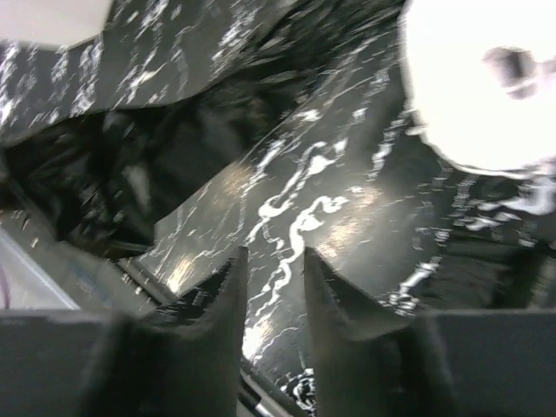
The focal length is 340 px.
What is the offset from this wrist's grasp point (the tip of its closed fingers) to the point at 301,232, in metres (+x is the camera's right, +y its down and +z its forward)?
(0.024, 0.002, 0.216)

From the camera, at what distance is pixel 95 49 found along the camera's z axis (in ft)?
1.345

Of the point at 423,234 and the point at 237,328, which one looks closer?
the point at 237,328

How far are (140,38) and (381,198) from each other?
32.1 centimetres

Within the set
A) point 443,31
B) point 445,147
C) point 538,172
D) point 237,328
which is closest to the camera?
point 237,328

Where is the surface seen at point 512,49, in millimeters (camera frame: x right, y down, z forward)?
(131, -93, 191)

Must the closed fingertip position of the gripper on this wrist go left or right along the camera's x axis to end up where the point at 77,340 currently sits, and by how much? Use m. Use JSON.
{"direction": "left", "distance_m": 0.018}

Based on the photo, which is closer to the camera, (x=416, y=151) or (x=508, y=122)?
(x=508, y=122)

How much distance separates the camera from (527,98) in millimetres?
195

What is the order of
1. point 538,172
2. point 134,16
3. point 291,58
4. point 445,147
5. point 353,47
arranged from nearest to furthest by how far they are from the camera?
point 445,147, point 538,172, point 353,47, point 291,58, point 134,16

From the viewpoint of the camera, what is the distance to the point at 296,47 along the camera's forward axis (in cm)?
32.2

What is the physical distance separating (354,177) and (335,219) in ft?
0.153

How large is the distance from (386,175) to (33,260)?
0.562m

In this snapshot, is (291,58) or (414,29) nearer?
(414,29)

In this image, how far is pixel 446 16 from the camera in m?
0.193

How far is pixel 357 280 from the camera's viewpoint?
0.355 meters

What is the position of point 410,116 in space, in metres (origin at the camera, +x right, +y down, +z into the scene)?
(0.114, -0.085, 0.300)

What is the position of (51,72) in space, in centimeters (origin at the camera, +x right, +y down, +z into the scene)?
(-30.3, -18.4, 44.4)

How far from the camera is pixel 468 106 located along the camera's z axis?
20.7cm

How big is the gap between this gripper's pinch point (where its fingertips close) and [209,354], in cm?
8.9

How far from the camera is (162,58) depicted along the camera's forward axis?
0.379m

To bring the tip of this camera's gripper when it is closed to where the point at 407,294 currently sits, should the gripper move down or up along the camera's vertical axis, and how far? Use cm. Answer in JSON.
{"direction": "down", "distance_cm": 6.2}

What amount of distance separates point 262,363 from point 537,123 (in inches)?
14.86

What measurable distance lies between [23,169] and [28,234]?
435 millimetres

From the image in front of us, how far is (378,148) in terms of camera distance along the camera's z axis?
317 mm

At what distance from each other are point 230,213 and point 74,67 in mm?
279

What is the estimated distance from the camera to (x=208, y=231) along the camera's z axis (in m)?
0.410
